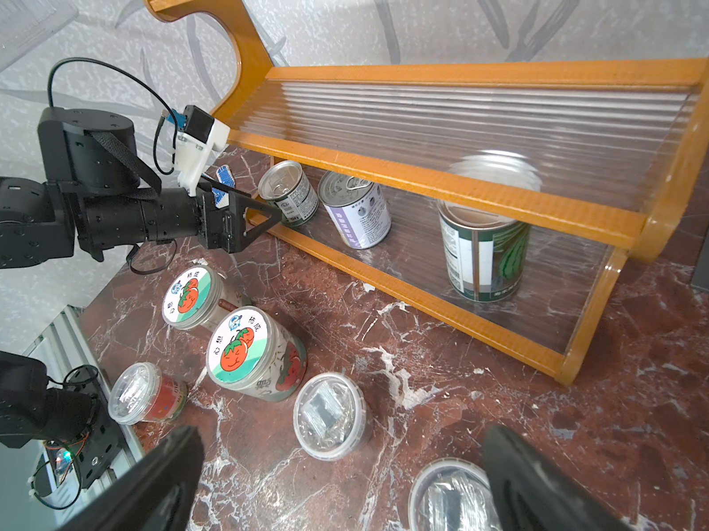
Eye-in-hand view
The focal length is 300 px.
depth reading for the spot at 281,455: 13 inches.
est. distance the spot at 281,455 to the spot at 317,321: 6 inches.
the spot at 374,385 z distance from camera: 13 inches.
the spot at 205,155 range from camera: 14 inches.
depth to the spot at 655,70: 9 inches.
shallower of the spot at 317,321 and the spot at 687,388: The spot at 687,388.
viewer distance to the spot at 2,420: 13 inches.
